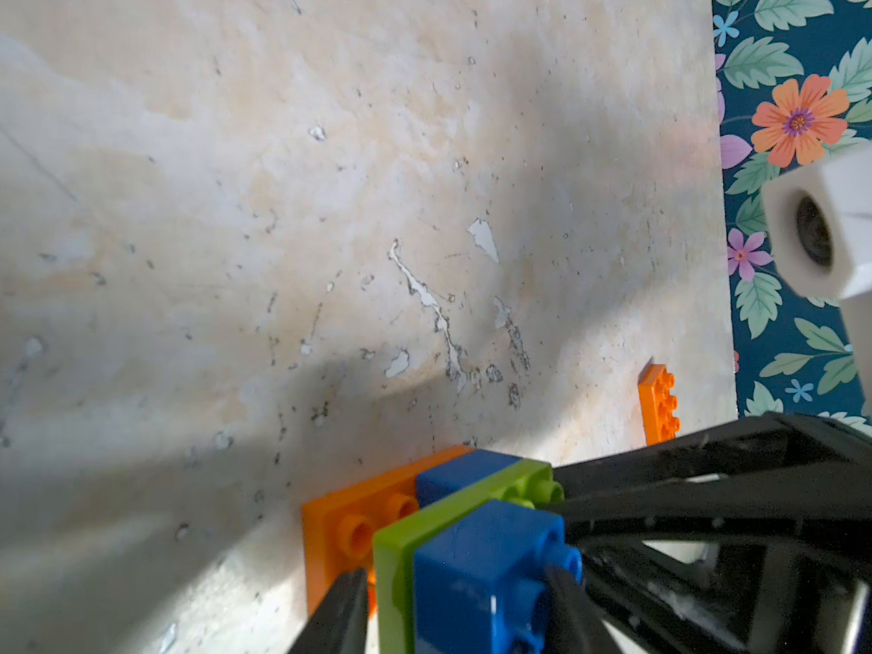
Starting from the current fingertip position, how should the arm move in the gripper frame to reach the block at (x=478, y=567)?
Right 0.3 centimetres, up 1.6 centimetres, back 0.6 centimetres

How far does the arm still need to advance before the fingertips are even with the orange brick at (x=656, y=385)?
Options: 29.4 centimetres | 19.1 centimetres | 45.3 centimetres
19.1 centimetres

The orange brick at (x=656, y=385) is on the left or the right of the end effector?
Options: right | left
right

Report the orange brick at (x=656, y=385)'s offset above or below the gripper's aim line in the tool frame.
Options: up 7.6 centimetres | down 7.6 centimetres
down 7.6 centimetres

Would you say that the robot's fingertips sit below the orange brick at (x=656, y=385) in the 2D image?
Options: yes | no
yes

